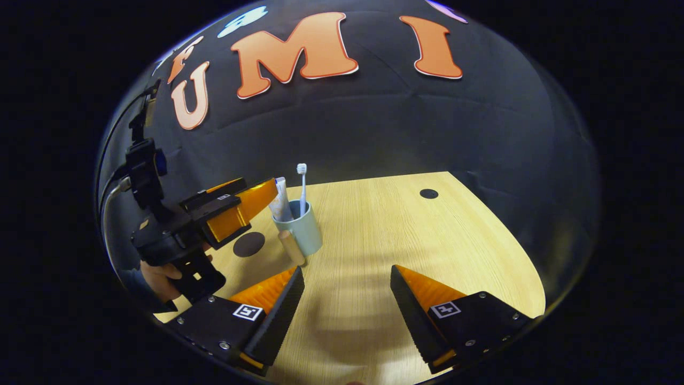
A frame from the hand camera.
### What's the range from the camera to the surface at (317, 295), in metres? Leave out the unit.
0.232

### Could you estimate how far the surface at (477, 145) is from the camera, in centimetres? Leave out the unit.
42.5

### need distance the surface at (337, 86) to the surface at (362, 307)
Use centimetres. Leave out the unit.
54.2

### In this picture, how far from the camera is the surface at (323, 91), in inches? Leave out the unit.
14.9

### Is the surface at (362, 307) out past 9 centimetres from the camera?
Yes

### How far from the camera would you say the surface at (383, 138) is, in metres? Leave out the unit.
0.469

